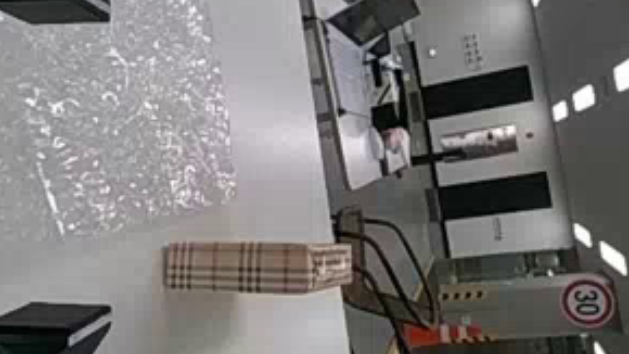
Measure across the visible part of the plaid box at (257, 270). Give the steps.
Actual span ≈ 3.1 cm
Edge pixels: (257, 291), (258, 241)
Span in pixels = √((258 - 257)² + (291 - 241)²) = 50 px
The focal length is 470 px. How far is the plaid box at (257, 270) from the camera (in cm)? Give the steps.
Depth = focal length · actual span / span in pixels = 470 · 3.1 / 50 = 29.1 cm
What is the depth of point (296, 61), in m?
0.66
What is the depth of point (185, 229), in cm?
35.3
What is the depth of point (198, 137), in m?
0.35
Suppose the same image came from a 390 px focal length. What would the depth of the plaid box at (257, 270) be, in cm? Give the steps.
Depth = focal length · actual span / span in pixels = 390 · 3.1 / 50 = 24.2 cm
